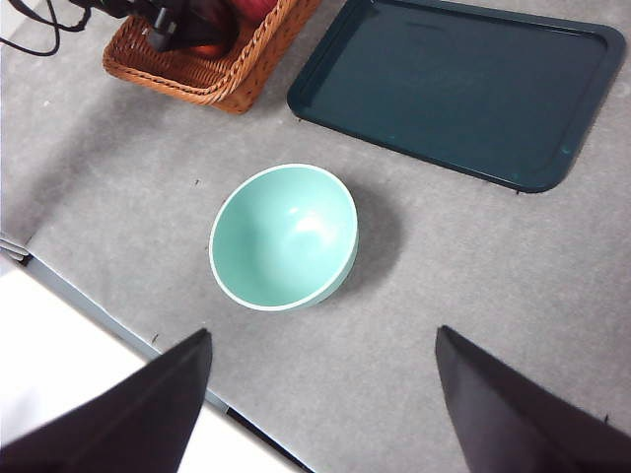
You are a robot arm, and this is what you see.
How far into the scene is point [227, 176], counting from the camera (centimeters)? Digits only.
44.6
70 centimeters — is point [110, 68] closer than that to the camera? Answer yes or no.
yes
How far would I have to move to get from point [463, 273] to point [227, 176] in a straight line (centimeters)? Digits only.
24.7
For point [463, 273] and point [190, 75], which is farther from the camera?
point [190, 75]
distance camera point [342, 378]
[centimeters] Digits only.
33.3
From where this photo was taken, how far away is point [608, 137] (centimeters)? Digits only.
33.9
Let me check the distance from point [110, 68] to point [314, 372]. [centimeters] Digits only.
38.2
